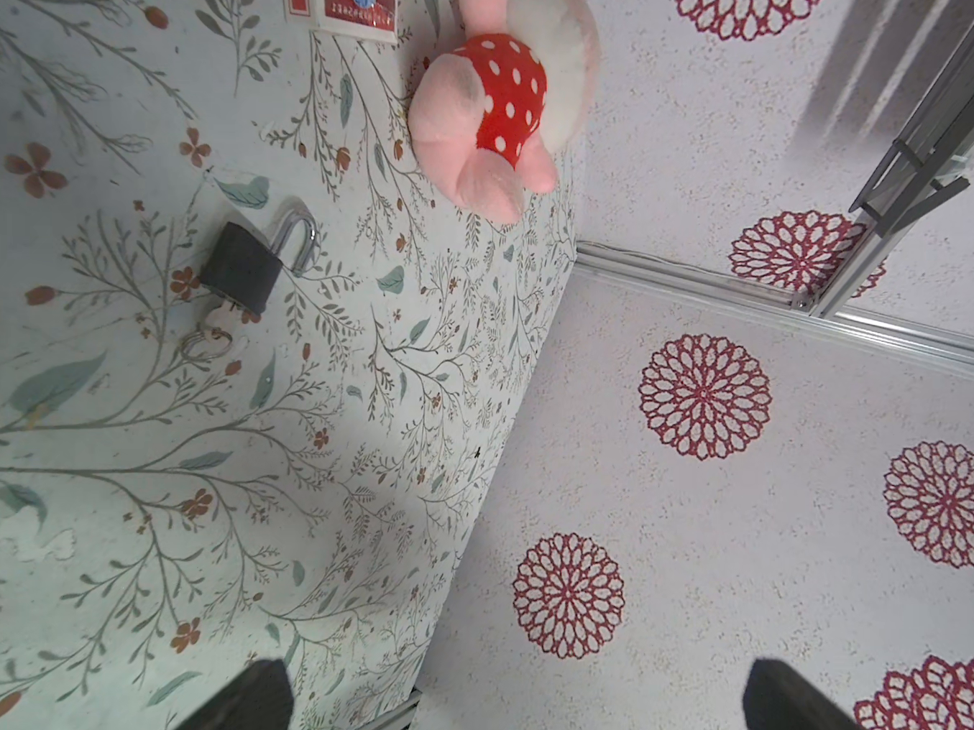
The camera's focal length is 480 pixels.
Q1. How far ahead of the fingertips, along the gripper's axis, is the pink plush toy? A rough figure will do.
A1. 28 centimetres along the approach axis.

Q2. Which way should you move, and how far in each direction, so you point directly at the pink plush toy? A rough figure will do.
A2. About 0 centimetres left and 12 centimetres up.

